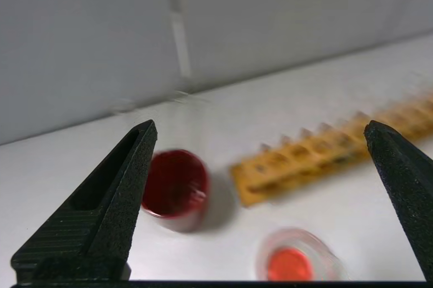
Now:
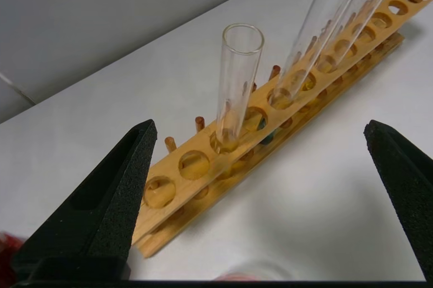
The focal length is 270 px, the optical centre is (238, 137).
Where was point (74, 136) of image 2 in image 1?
[210, 119]
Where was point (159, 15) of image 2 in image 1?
[284, 57]
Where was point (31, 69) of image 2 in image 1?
[201, 72]
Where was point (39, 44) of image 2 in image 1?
[213, 59]
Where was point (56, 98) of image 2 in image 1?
[204, 93]
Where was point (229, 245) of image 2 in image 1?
[295, 219]
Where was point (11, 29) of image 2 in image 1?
[206, 48]
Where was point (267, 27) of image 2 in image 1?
[358, 84]
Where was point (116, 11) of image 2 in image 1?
[262, 49]
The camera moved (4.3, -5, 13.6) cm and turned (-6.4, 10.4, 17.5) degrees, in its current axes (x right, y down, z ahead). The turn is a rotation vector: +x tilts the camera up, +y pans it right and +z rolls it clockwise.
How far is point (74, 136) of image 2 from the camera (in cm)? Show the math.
In image 1: (210, 119)
Lens distortion: small
With the camera's turn undone = (210, 119) rotated by (6.4, -10.4, -17.5) degrees = (150, 105)
Shift in x = 150 − 74 = 76 px
Pixels from centre = 150 − 238 = -88 px
Depth = (focal length × move right − pixels from centre × move ahead) ÷ shift = (270 × 4.3 − (-88) × 13.6) ÷ 76 = (1161 − (-1196.8)) ÷ 76 = 2357.8 ÷ 76 = 31.0 cm
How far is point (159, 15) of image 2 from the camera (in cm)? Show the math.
In image 1: (284, 57)
Lens distortion: small
With the camera's turn undone = (284, 57) rotated by (6.4, -10.4, -17.5) degrees = (204, 21)
Shift in x = 204 − 159 = 45 px
Pixels from centre = 204 − 238 = -34 px
Depth = (focal length × move right − pixels from centre × move ahead) ÷ shift = (270 × 4.3 − (-34) × 13.6) ÷ 45 = (1161 − (-462.4)) ÷ 45 = 1623.4 ÷ 45 = 36.1 cm
